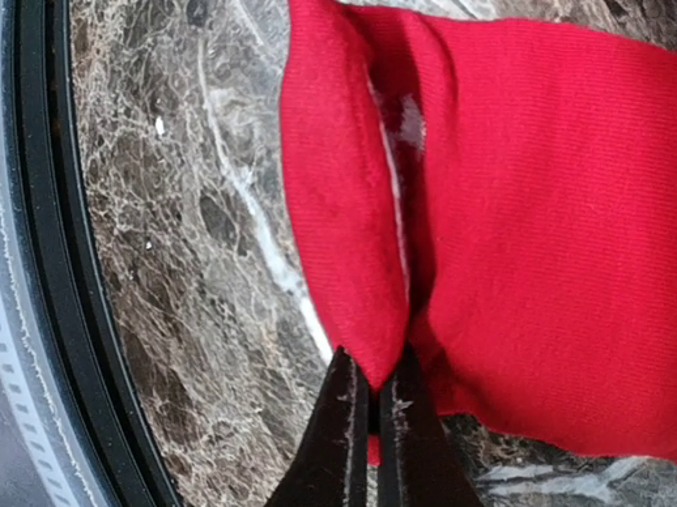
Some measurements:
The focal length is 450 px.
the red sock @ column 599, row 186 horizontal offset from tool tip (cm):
3.7 right
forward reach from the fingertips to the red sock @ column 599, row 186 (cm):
0.9
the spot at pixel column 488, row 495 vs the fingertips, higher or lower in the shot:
lower
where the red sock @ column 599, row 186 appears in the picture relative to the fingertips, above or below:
above
